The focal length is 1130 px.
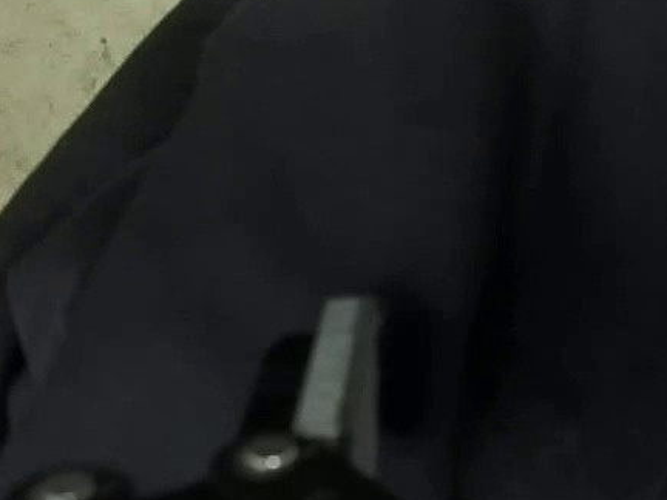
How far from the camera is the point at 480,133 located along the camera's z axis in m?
0.16

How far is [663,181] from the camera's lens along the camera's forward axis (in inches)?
6.34

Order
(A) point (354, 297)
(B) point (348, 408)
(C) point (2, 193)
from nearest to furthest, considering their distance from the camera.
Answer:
(B) point (348, 408), (A) point (354, 297), (C) point (2, 193)

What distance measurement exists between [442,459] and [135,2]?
1301 millimetres

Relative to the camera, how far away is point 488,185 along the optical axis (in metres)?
0.16

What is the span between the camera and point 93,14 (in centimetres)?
142.5

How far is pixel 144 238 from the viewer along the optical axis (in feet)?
0.58

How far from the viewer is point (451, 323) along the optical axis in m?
0.16

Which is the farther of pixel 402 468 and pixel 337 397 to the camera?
pixel 402 468

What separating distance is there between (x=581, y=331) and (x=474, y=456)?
2.5 centimetres

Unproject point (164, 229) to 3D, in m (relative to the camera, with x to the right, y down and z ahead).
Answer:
(-0.025, -0.003, 0.175)

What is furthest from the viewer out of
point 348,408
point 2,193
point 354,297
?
point 2,193

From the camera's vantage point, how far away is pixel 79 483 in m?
0.11

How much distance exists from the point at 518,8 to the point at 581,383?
0.187 feet

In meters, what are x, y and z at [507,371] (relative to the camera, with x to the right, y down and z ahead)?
(0.026, 0.018, 0.166)

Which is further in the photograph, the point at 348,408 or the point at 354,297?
the point at 354,297

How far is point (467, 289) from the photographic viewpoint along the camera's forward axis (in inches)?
6.30

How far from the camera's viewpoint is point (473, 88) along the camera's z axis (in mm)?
164

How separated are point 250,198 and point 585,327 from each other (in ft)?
0.17

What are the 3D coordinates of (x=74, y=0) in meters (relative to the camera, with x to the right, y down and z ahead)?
(-0.314, -0.308, 1.433)

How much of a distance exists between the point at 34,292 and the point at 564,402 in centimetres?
10.0

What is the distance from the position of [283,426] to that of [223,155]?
0.06m

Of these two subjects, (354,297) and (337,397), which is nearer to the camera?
(337,397)
